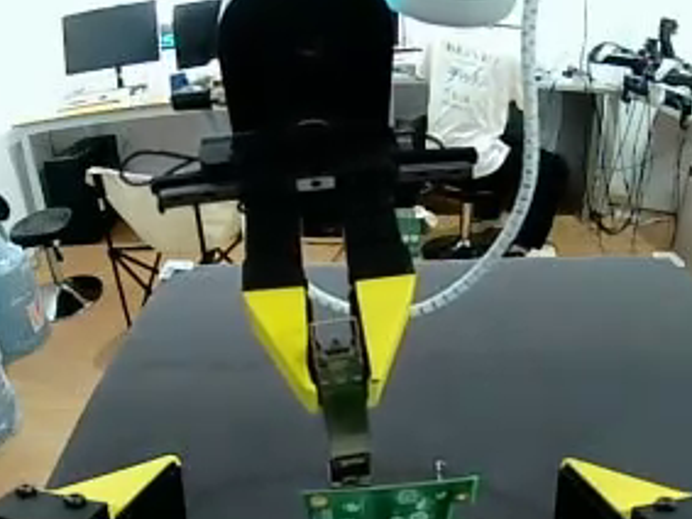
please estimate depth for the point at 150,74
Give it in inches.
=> Around 103 inches.
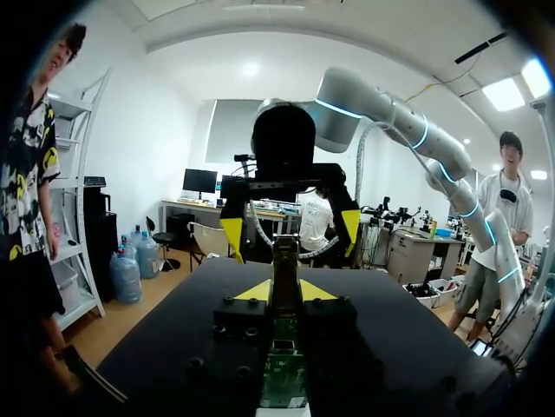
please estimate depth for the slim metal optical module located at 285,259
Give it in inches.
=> Around 4 inches.
